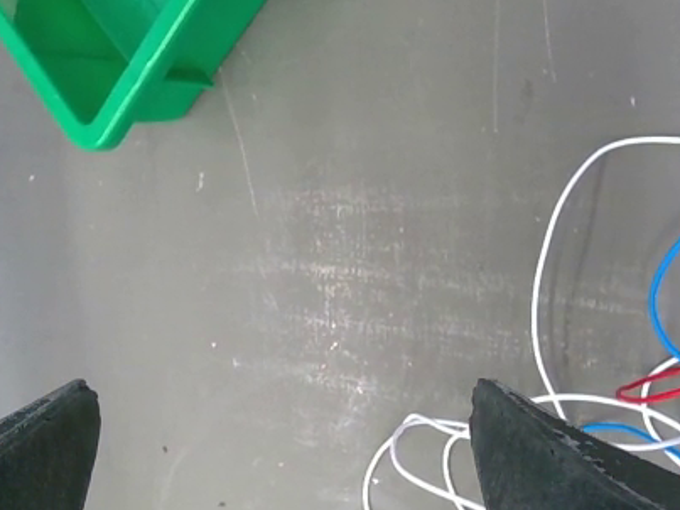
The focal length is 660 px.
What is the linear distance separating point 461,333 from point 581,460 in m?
0.19

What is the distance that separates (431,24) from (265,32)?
8.1 cm

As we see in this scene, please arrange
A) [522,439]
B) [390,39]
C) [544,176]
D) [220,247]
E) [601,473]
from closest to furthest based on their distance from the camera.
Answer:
[601,473]
[522,439]
[544,176]
[390,39]
[220,247]

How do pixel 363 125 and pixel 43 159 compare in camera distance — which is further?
pixel 43 159

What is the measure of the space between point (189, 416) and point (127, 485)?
3.17 inches

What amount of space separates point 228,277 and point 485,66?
16.1 centimetres

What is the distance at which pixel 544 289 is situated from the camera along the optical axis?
0.872 feet

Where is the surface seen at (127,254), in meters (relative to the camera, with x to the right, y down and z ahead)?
(-0.123, 0.000, 0.377)

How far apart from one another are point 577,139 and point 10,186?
346 mm

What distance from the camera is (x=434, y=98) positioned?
278 millimetres

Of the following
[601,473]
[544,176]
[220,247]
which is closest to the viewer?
[601,473]

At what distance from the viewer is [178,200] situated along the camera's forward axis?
353 millimetres

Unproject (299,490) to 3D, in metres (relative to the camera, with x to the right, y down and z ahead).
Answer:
(-0.021, 0.123, 0.337)

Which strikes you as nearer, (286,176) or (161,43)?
(161,43)

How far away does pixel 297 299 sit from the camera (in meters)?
0.32

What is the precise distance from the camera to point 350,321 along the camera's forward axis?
31.0 cm

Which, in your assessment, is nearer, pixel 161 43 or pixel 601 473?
pixel 601 473

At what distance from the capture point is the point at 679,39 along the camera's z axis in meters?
0.23

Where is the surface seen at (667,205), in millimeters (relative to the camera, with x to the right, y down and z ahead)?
(116, -17, 242)

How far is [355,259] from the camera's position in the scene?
0.30 m

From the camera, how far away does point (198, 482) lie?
0.37 metres

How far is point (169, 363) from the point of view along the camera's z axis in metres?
0.37

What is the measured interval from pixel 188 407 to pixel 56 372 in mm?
116
